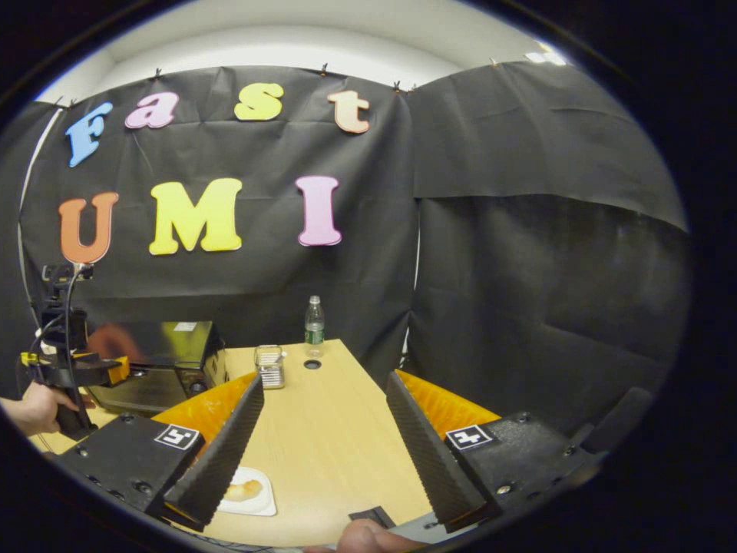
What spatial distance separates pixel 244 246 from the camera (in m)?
0.81

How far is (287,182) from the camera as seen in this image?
0.85 metres

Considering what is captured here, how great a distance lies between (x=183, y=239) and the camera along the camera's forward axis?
695 mm

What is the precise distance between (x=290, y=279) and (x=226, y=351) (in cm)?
39.2

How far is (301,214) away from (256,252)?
23.9 centimetres

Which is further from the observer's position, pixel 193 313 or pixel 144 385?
pixel 193 313

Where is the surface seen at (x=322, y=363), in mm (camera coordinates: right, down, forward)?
(-134, 303, 699)

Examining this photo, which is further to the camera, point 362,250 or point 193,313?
point 362,250

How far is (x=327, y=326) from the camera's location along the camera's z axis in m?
1.03

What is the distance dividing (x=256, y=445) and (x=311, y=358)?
39.7 cm

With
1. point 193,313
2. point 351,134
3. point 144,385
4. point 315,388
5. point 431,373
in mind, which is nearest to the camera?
point 144,385

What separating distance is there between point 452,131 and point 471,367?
3.472ft

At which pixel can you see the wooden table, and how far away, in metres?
(322,445), 0.376 metres

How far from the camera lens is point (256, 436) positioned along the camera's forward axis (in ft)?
1.19

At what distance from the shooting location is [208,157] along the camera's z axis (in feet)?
2.23

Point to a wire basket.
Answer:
(271,366)

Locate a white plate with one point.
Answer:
(261,503)

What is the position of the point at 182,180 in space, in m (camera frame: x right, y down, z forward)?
(-0.660, -0.420, 0.646)

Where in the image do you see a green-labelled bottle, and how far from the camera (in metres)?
[313,327], 0.781 metres

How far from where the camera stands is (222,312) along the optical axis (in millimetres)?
793

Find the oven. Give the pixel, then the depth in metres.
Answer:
(161,361), 0.310 metres

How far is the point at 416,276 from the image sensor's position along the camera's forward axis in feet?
3.83
